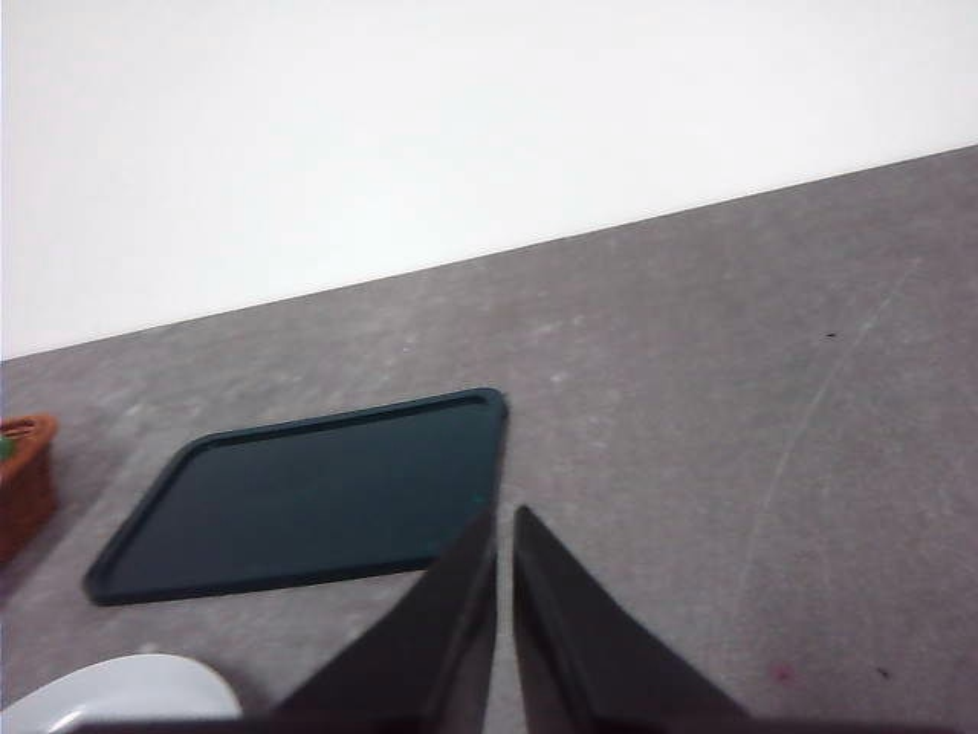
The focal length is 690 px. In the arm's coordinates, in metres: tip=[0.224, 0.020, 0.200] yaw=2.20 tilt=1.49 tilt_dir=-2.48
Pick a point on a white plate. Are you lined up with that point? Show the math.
White plate: at (133, 687)
Spot straight below the gripper: below the image
Gap right in the image ≈ -0.244 m
Gap up in the image ≈ 0.144 m
Image right, in the arm's axes = (cos(yaw), sin(yaw)) = (cos(2.20), sin(2.20)) = (-0.589, 0.808)
Image up, in the arm's axes = (-sin(yaw), cos(yaw)) = (-0.808, -0.589)
Move = gap right · image right + gap up · image up = -0.244 · (-0.589, 0.808) + 0.144 · (-0.808, -0.589) = (0.027, -0.282) m
New position = tip + move = (0.224, 0.020) + (0.027, -0.282) = (0.251, -0.262) m
Distance to move = √(0.027² + (-0.282)²) = 0.283 m
Lined up (within 0.02 m)? 0.283 ≥ 0.02, so no
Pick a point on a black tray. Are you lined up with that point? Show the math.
Black tray: at (361, 493)
Spot straight below the gripper: below the image
Gap right in the image ≈ -0.144 m
Gap up in the image ≈ 0.264 m
Image right, in the arm's axes = (cos(yaw), sin(yaw)) = (cos(2.20), sin(2.20)) = (-0.589, 0.808)
Image up, in the arm's axes = (-sin(yaw), cos(yaw)) = (-0.808, -0.589)
Move = gap right · image right + gap up · image up = -0.144 · (-0.589, 0.808) + 0.264 · (-0.808, -0.589) = (-0.128, -0.272) m
New position = tip + move = (0.224, 0.020) + (-0.128, -0.272) = (0.096, -0.252) m
Distance to move = √((-0.128)² + (-0.272)²) = 0.301 m
Lined up (within 0.02 m)? 0.301 ≥ 0.02, so no
